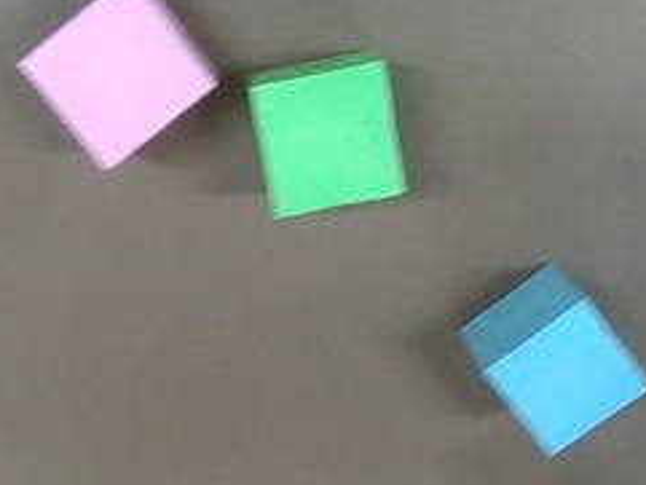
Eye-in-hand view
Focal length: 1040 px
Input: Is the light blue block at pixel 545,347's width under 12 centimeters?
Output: yes
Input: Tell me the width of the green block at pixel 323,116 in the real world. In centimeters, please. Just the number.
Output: 6
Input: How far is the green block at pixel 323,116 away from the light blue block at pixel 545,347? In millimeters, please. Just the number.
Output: 156
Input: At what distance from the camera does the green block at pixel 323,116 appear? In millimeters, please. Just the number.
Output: 465
